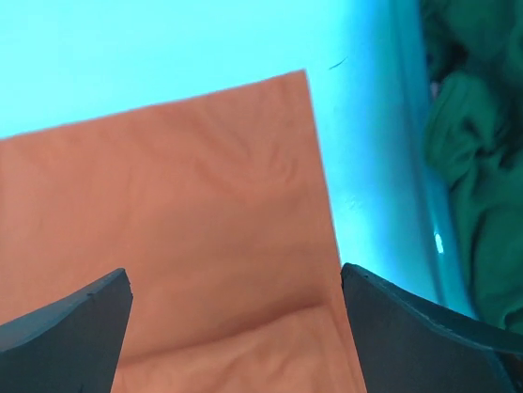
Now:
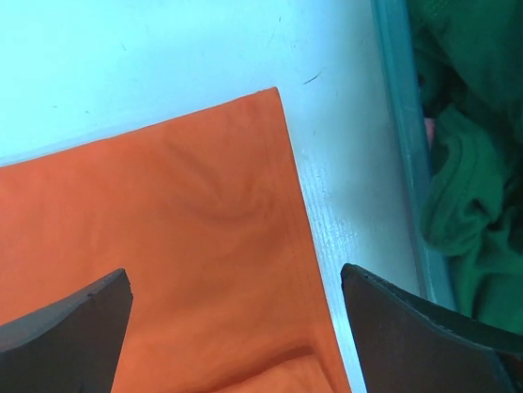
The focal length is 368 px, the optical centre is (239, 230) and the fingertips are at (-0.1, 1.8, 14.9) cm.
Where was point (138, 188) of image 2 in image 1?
[176, 149]
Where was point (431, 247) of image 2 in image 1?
[431, 171]
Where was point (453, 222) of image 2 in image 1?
[449, 140]
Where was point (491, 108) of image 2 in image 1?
[485, 59]
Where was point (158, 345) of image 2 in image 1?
[178, 294]
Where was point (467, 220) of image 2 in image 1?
[460, 139]
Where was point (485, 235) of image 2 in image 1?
[480, 162]
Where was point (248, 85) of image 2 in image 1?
[280, 67]
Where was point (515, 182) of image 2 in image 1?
[507, 127]
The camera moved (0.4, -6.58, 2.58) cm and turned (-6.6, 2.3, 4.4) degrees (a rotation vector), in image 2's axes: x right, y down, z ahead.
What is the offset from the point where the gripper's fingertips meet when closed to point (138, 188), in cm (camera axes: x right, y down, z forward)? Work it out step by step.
In image 1: (176, 149)
Lens distortion: small
Corrected for the turn = (176, 149) rotated by (6.6, -2.3, -4.4) degrees = (150, 108)
Disparity in y = 108 − 188 = -80 px
Pixels from centre = 108 − 230 = -122 px
Depth = (focal length × move down − pixels from centre × move ahead) ÷ disparity = (368 × (-6.58) − (-122) × 2.58) ÷ (-80) = (-2421.44 − (-314.76)) ÷ (-80) = -2106.68 ÷ (-80) = 26.3 cm
Right of the camera = (x − centre x) × depth ÷ focal length = (138 − 239) × 26.3 ÷ 368 = -7.2 cm
Down from the camera = (y − centre y) × depth ÷ focal length = (188 − 230) × 26.3 ÷ 368 = -3.0 cm
From the fingertips = (right, down, depth) − fingertips = (-7.2, -3.0, 26.3) − (-0.1, 1.8, 14.9) = (-7.1, -4.8, 11.4) cm
Is that point where the fingertips would close? no
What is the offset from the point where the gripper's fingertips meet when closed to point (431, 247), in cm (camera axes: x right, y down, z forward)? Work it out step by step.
In image 1: (431, 171)
Lens distortion: small
Corrected for the turn = (431, 171) rotated by (6.6, -2.3, -4.4) degrees = (411, 114)
Disparity in y = 114 − 247 = -133 px
Pixels from centre = 114 − 230 = -116 px
Depth = (focal length × move down − pixels from centre × move ahead) ÷ disparity = (368 × (-6.58) − (-116) × 2.58) ÷ (-133) = (-2421.44 − (-299.28)) ÷ (-133) = -2122.16 ÷ (-133) = 16.0 cm
Right of the camera = (x − centre x) × depth ÷ focal length = (431 − 239) × 16.0 ÷ 368 = 8.3 cm
Down from the camera = (y − centre y) × depth ÷ focal length = (247 − 230) × 16.0 ÷ 368 = 0.7 cm
From the fingertips = (right, down, depth) − fingertips = (8.3, 0.7, 16.0) − (-0.1, 1.8, 14.9) = (8.4, -1.1, 1.1) cm
Is that point where the fingertips would close? no
